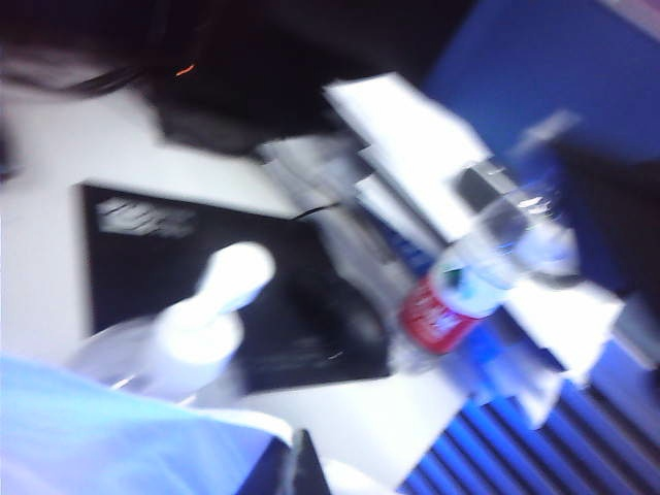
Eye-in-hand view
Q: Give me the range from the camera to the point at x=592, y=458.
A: Looks like 67.3 cm.
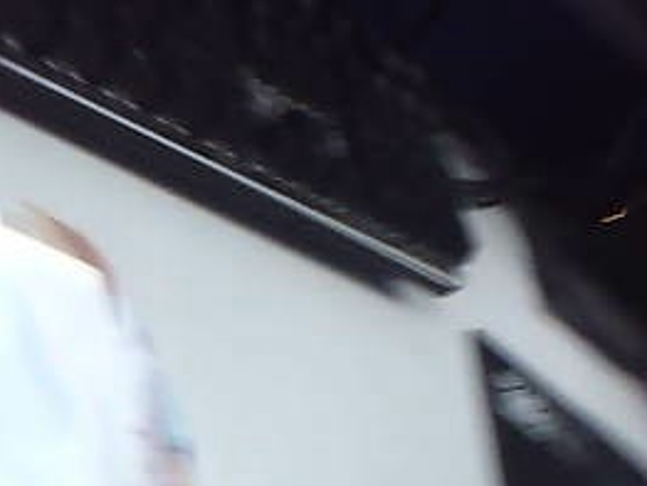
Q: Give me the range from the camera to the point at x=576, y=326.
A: Looks like 72.6 cm.
